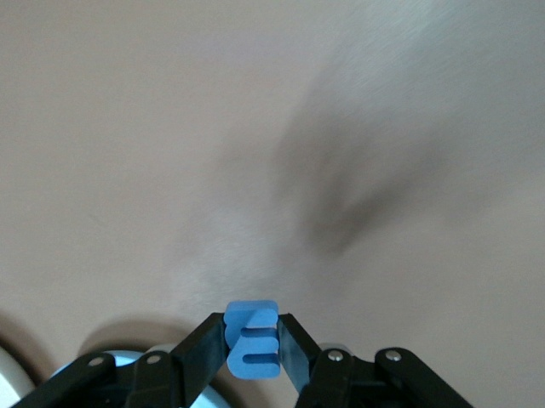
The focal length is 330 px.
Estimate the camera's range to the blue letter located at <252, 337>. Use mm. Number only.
140

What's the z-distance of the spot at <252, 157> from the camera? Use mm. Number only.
203

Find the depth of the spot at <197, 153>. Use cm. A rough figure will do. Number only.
21

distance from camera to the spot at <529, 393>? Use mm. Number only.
205

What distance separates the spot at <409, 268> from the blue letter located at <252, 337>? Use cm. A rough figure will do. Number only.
11

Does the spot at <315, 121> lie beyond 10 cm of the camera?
yep

